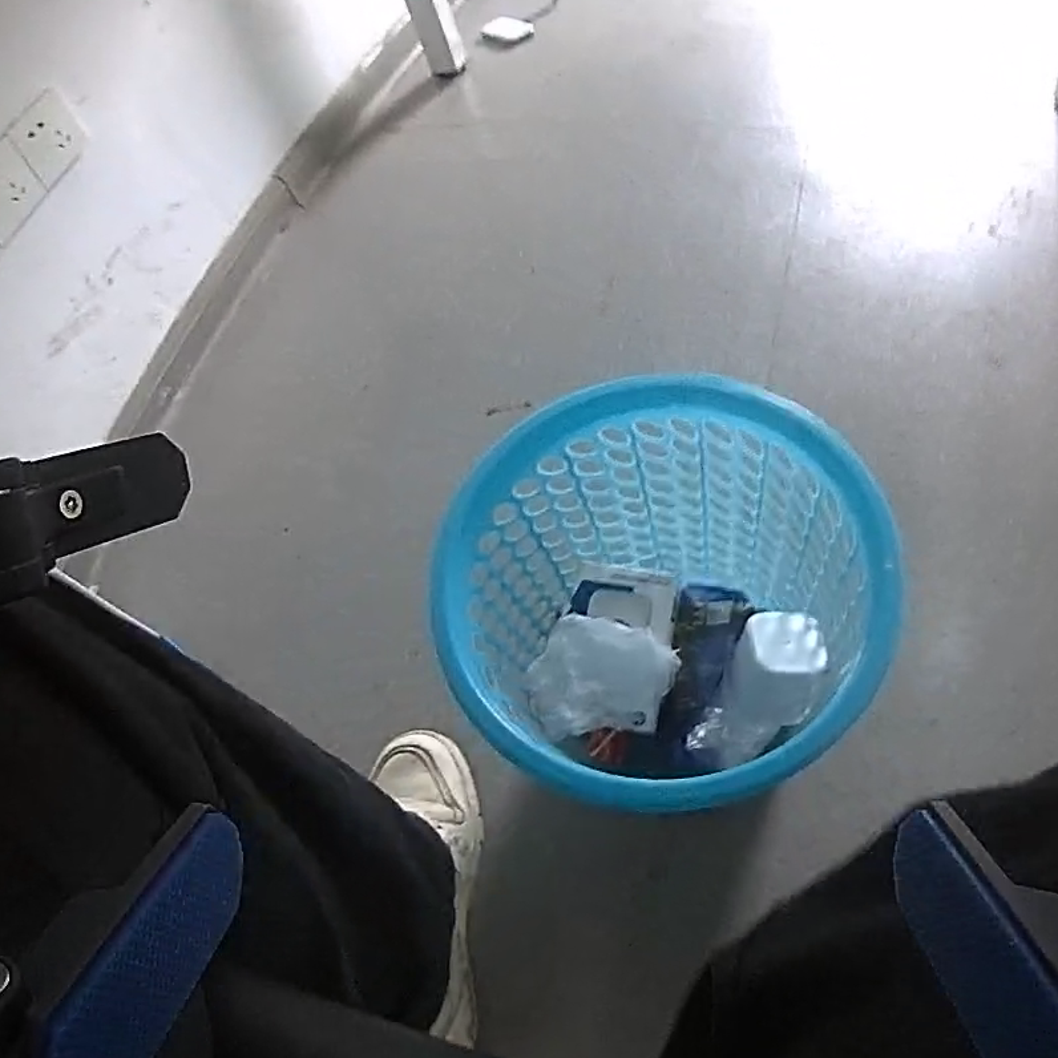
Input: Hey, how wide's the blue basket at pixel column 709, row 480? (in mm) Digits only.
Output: 274
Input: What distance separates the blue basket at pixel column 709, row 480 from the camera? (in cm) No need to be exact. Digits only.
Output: 58
